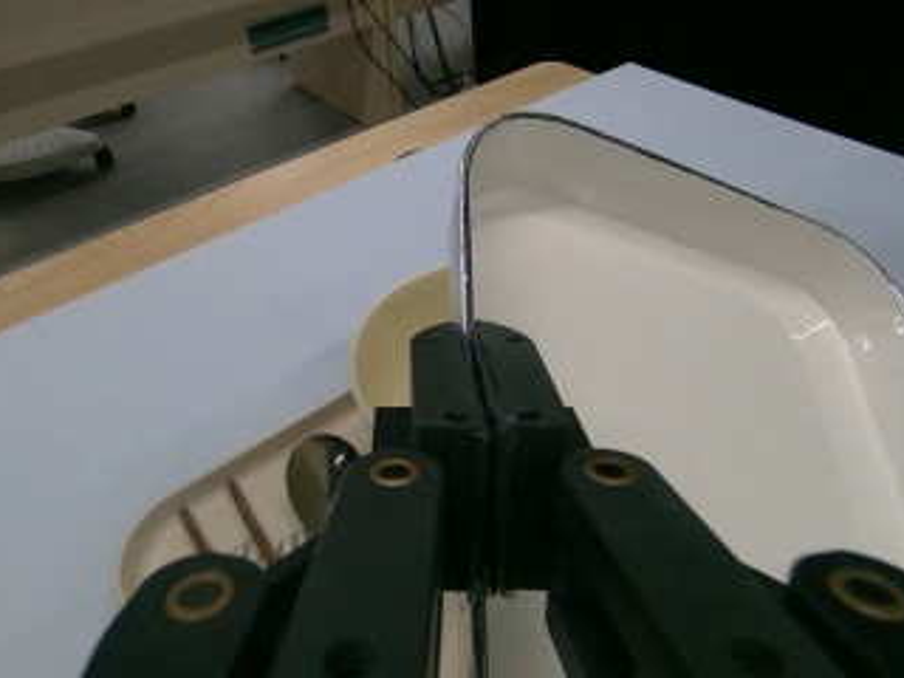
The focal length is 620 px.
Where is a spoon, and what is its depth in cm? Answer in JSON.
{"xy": [317, 473], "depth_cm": 26.4}
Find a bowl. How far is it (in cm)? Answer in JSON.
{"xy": [391, 337], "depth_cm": 27.7}
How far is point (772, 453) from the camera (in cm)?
17.7
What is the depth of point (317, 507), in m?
0.258
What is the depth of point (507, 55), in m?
1.431
